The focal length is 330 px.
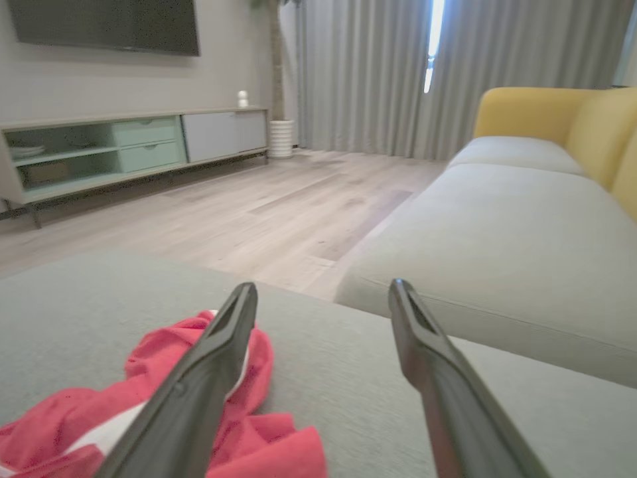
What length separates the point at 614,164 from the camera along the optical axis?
118.9 cm

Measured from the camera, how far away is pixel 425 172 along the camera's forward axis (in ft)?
9.357

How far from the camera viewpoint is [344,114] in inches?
147.05

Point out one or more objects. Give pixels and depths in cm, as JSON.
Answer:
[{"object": "garment", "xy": [47, 425], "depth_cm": 18.7}]

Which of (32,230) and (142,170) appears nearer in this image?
(32,230)

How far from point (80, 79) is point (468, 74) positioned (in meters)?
3.041

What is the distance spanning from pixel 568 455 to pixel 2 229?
232.9 cm

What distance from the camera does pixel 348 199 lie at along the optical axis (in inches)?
82.75

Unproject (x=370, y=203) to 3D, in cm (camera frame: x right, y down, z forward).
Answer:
(31.7, -21.4, 202.1)

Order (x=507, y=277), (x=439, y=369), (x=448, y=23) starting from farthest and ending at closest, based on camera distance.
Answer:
1. (x=448, y=23)
2. (x=507, y=277)
3. (x=439, y=369)

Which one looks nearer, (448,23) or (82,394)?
(82,394)

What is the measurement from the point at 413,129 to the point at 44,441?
3.669m

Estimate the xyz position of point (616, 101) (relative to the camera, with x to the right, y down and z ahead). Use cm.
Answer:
(123.7, -57.2, 135.2)

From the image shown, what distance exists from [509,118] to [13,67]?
2.985 meters

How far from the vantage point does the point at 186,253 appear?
139.2cm

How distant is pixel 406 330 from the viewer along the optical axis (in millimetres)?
86

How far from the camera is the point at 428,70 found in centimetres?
321.2

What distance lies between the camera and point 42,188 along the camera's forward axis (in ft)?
5.585
